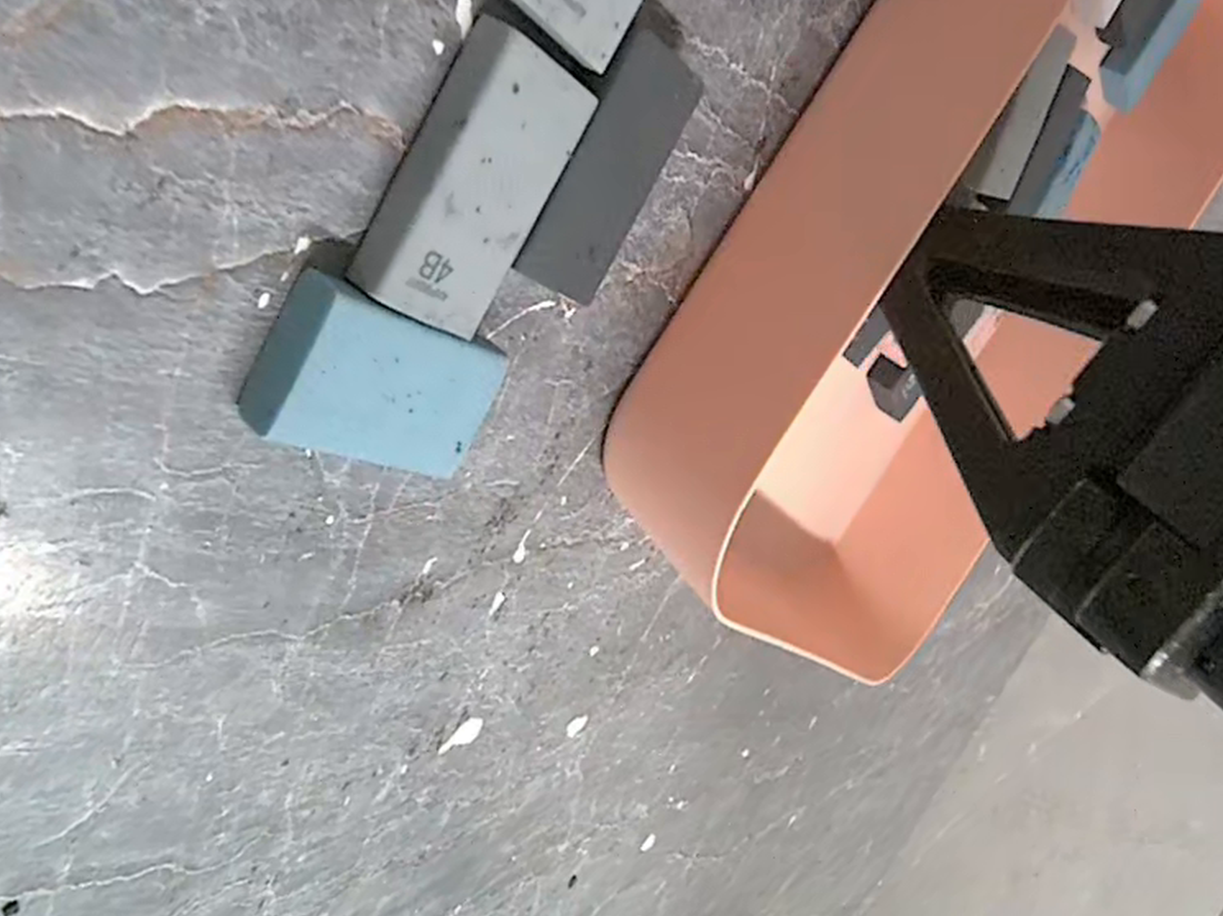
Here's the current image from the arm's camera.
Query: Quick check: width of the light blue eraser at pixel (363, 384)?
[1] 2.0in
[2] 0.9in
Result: 2
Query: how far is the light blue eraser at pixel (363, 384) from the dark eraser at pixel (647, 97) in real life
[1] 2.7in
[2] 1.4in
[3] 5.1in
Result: 1
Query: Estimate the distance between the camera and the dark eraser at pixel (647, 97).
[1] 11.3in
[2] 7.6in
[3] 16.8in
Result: 2
